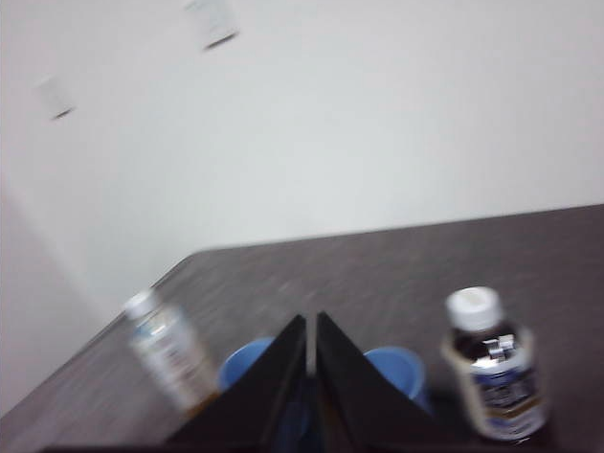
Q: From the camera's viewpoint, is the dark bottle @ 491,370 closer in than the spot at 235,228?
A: yes
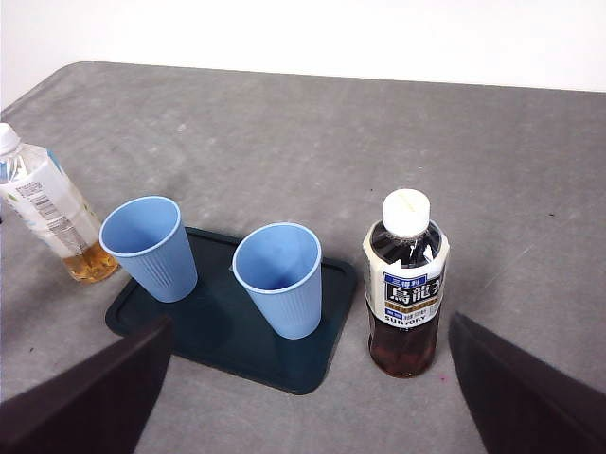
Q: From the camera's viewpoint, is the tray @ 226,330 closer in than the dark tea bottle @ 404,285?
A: no
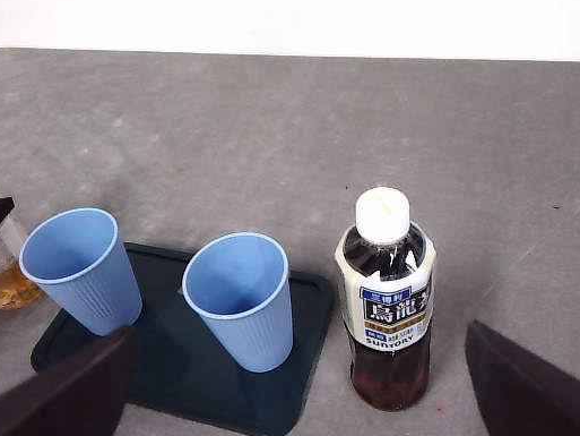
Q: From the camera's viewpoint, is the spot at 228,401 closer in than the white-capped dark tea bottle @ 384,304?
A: no
